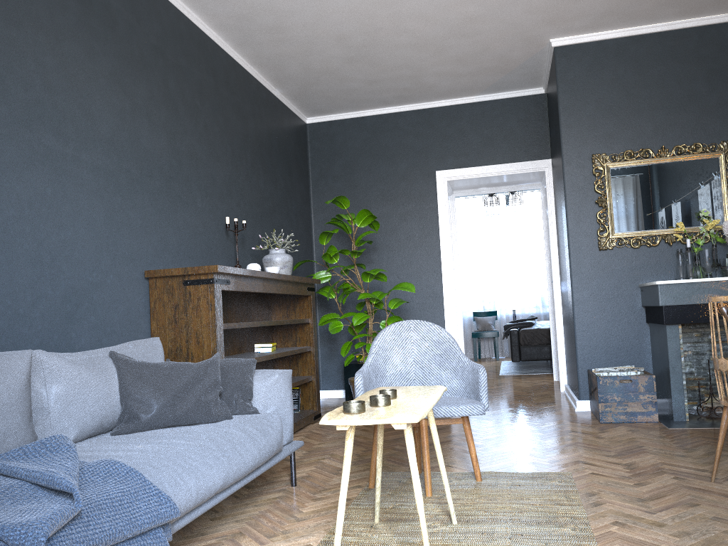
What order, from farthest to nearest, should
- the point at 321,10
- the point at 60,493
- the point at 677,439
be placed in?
the point at 321,10
the point at 677,439
the point at 60,493

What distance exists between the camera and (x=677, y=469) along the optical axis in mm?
3126

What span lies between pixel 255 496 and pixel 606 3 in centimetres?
410

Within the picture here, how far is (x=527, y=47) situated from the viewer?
5.25 meters

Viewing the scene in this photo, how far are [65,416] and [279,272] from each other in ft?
7.85

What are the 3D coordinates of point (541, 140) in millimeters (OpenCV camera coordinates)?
(1759, -1414, 6250)

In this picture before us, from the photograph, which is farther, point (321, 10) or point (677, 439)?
point (321, 10)

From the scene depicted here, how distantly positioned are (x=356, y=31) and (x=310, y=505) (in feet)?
11.5

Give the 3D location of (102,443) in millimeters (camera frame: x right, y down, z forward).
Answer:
(-1000, 613, 2412)

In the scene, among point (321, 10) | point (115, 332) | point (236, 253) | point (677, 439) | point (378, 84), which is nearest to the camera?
point (115, 332)

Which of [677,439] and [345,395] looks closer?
[677,439]

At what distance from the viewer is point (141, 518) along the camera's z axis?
5.60 ft

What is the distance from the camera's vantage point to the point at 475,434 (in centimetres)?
427

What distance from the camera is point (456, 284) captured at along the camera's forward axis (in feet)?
23.9

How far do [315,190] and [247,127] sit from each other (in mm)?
1640

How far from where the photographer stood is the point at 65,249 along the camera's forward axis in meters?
2.96

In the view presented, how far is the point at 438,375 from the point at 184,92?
99.7 inches

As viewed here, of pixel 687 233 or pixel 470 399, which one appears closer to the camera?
pixel 470 399

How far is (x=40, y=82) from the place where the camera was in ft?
9.43

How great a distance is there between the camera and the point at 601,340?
4984 mm

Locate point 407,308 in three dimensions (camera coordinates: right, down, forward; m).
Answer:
(0.45, 0.26, 6.49)

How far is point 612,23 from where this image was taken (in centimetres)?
490

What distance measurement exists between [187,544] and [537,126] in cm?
519
